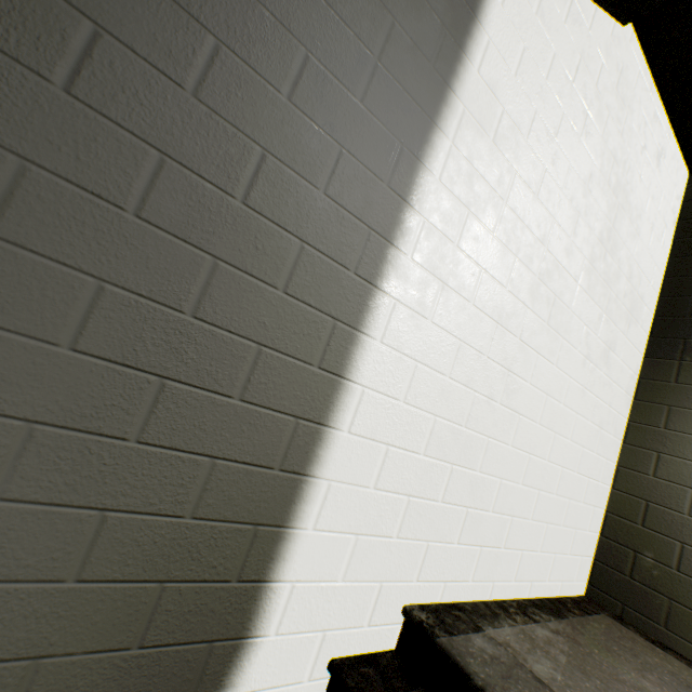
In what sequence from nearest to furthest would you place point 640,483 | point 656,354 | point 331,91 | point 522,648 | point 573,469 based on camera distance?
point 331,91
point 522,648
point 573,469
point 640,483
point 656,354

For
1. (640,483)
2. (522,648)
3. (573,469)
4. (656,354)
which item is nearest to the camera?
(522,648)

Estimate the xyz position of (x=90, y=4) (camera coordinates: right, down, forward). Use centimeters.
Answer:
(-54, -72, 73)

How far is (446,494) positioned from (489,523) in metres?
0.40

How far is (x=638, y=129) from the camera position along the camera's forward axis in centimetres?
224

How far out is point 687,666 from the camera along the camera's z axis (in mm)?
1829

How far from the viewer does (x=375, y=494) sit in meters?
1.28

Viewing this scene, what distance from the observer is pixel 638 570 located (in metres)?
2.22

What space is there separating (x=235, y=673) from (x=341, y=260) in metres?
1.30

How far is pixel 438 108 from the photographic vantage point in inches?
50.8

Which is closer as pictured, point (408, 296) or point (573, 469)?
point (408, 296)

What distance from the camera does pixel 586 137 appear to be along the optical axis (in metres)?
1.89

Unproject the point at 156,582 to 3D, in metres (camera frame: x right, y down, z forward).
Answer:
(-0.49, 0.61, 0.90)

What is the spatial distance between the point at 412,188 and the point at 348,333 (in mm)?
585

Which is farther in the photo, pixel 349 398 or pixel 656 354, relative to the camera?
pixel 656 354

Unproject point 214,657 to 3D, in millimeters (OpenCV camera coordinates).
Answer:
(-378, 898, 996)

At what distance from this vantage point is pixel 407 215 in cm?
125

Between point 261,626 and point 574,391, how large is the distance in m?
2.00

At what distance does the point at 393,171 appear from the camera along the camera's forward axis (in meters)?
1.20

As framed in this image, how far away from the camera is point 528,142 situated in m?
1.61

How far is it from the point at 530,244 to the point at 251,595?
183 cm

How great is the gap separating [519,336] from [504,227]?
0.53 metres

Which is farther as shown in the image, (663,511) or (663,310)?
(663,310)
